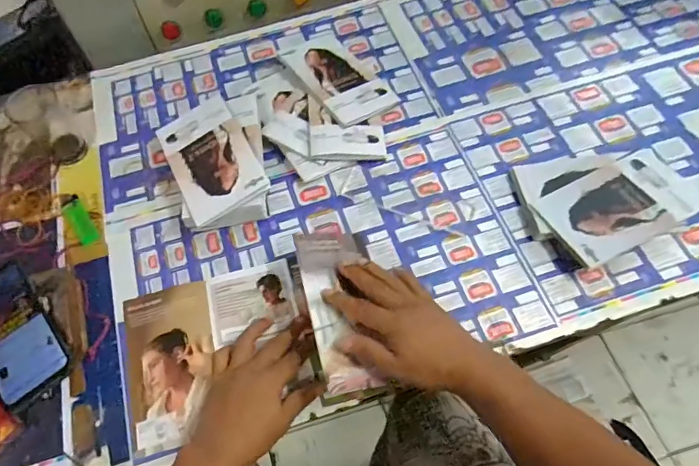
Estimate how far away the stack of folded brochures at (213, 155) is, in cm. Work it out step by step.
Edge pixels: (197, 105), (240, 223)
Physical size ≈ 16.4 cm
Apparent size = sqrt((240 - 197)^2 + (223 - 105)^2) = 126 px
Focal length ≈ 460 px
Depth = focal length * physical size / apparent size = 460 * 16.4 / 126 = 59.9 cm
